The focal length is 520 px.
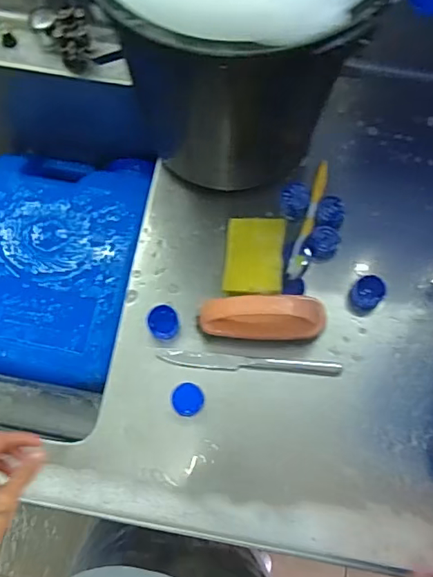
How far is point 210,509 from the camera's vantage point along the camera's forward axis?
58.3 centimetres

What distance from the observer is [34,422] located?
900 millimetres

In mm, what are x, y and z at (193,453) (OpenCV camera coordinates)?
(-29, 201, 605)

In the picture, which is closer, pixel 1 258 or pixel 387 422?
pixel 387 422

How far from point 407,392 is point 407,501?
0.422 feet

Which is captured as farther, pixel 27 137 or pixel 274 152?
pixel 27 137

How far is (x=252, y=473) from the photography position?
595mm

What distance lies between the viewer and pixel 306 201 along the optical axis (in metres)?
0.683

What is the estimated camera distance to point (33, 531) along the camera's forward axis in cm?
123.1

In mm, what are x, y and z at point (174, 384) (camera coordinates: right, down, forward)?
(-52, 119, 625)

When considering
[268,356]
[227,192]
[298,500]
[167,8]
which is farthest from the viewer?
[227,192]

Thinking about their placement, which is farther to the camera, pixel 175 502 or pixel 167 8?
pixel 175 502

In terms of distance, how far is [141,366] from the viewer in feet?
2.052

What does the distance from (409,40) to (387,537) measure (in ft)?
2.140

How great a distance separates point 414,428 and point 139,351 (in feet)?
1.127

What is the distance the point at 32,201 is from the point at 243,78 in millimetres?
427

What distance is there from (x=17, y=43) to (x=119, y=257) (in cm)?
32.8

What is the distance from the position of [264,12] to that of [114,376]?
1.324 feet

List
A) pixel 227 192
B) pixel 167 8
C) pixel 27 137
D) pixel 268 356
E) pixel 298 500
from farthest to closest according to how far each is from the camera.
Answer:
pixel 27 137
pixel 227 192
pixel 268 356
pixel 298 500
pixel 167 8

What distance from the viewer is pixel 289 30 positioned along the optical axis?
1.441ft

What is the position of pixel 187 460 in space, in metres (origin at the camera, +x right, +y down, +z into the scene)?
(-0.035, 0.208, 0.603)

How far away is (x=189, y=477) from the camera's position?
59.6 centimetres

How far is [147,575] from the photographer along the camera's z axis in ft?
1.801
